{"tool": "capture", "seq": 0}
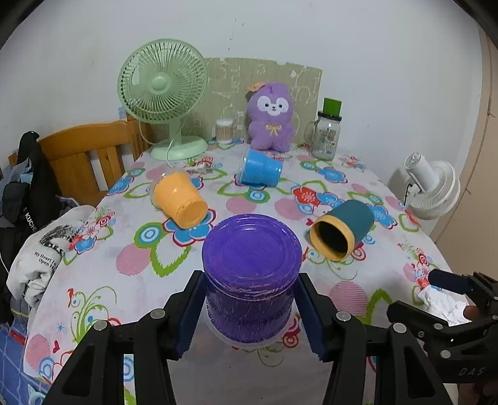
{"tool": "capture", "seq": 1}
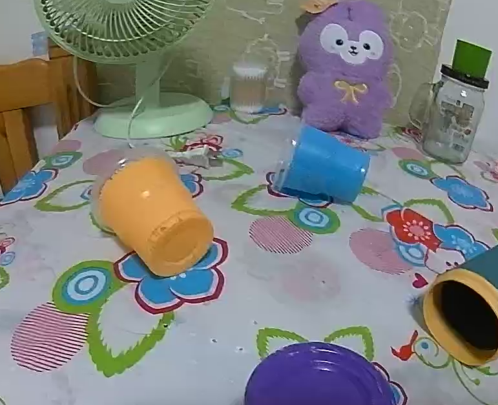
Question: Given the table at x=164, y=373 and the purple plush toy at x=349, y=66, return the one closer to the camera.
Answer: The table, I think.

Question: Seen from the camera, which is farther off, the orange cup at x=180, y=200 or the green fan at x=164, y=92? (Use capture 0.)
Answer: The more distant is the green fan.

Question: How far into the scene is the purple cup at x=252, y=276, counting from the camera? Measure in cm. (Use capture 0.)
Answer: Around 10 cm.

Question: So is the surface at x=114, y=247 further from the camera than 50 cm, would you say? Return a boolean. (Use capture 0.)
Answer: False

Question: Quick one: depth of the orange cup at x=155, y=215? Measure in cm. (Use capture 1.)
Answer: Depth: 26 cm.

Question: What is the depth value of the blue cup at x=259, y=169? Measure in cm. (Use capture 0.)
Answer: Roughly 38 cm from the viewpoint.

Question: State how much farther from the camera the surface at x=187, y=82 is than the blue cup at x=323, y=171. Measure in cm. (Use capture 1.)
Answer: Estimated 29 cm.

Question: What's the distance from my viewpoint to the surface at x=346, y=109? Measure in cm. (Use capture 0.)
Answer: I'd estimate 62 cm.

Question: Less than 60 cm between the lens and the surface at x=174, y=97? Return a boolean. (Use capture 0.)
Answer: True

